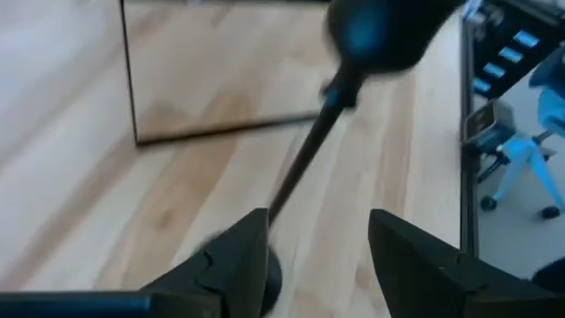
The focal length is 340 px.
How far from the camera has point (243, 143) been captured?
31.5cm

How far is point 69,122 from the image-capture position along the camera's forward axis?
278 mm

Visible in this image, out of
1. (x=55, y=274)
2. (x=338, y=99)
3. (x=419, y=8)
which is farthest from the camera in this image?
(x=55, y=274)

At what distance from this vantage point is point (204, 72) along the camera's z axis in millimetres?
349

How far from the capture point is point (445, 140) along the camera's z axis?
1.326 ft

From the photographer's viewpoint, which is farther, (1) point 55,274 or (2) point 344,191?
(2) point 344,191

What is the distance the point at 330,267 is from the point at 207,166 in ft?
0.44

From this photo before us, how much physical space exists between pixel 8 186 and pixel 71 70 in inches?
4.66

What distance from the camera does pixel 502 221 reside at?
148.3 cm

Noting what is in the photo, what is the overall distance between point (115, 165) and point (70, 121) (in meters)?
0.06

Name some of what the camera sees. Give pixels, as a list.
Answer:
- thin stem (302, 155)

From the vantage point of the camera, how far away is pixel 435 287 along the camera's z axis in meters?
0.07

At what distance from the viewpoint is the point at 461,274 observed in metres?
0.06

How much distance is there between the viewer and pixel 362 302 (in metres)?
0.27

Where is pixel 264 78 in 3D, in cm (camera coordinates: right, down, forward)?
(-2.0, -8.7, 36.9)

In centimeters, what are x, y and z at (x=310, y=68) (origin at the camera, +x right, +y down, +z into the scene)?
(3.3, -10.7, 40.0)

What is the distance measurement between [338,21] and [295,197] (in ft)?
0.79

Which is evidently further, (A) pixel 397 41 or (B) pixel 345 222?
(B) pixel 345 222
